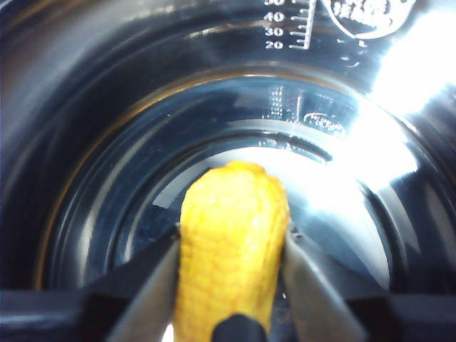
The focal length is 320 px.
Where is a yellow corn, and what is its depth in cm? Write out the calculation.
Position in the image: (235, 216)
Edge pixels: (227, 317), (238, 162)
Size in pixels = √((238 - 227)² + (317 - 162)²) = 155 px
Actual size ≈ 5.3 cm
Distance = focal length × actual size / size in pixels = 320 × 5.3 / 155 = 10.9 cm
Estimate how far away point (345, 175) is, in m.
0.158
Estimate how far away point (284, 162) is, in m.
0.164
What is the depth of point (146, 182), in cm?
16.4
